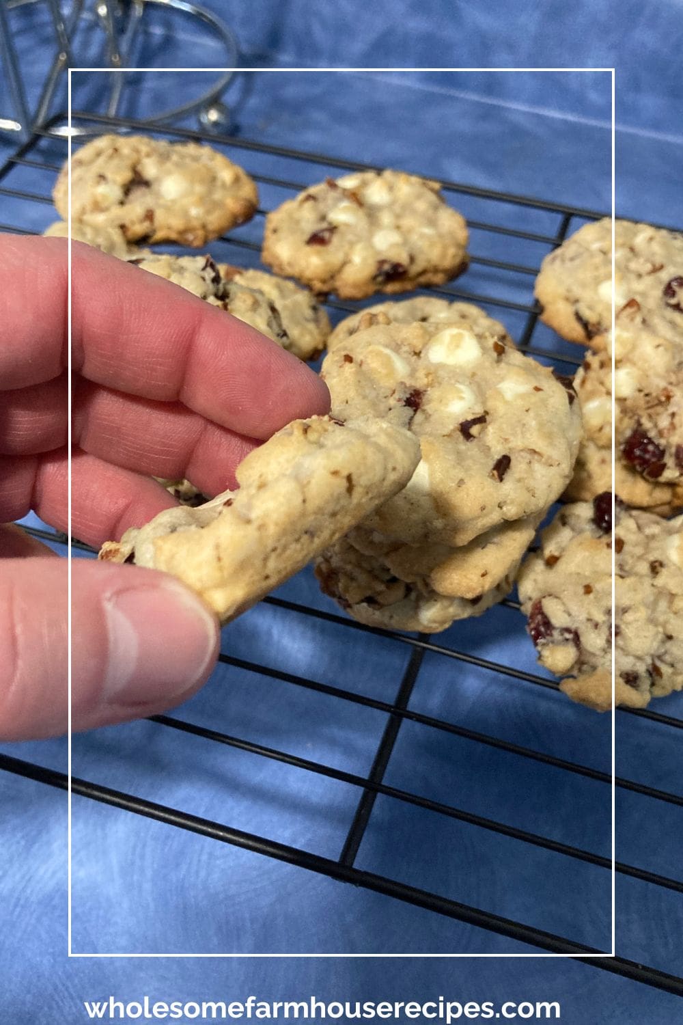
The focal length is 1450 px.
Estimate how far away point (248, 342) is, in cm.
30.0
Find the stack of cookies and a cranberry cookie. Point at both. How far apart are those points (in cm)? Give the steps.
Stack of cookies: pixel (457, 467), depth ≈ 29.6 cm
Cranberry cookie: pixel (274, 512), depth ≈ 22.7 cm
Gap across the image ≈ 3.5 cm
Depth gap = 29.6 − 22.7 = 6.9 cm
Distance = √(gap across the image² + depth gap²) = √(3.5² + 6.9²) = 7.7 cm
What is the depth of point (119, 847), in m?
0.331
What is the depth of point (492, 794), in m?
0.337
